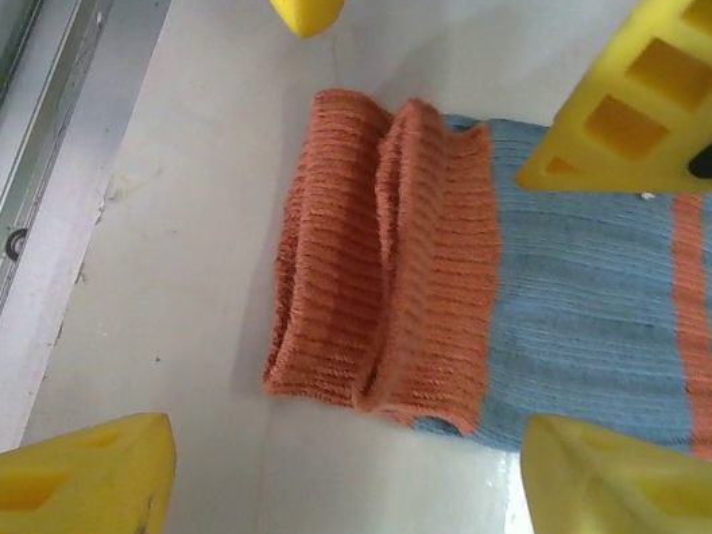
[request] I'd like to know which is nearer the camera: the surface at [175, 236] or the surface at [602, 58].
[reply] Of the surface at [602, 58] and the surface at [175, 236], the one nearer the lens is the surface at [602, 58].
[request] Between the surface at [35, 345] and the surface at [290, 429], what's the distance?
[reply] The Euclidean distance from the surface at [35, 345] to the surface at [290, 429] measures 0.065 meters.
[request] distance from camera to the surface at [128, 247]?
[reply] By my estimate, the surface at [128, 247] is 0.129 meters from the camera.
[request] Is the separation between the surface at [18, 352] and the camera under 0.17 meters? True or false?
[reply] True.
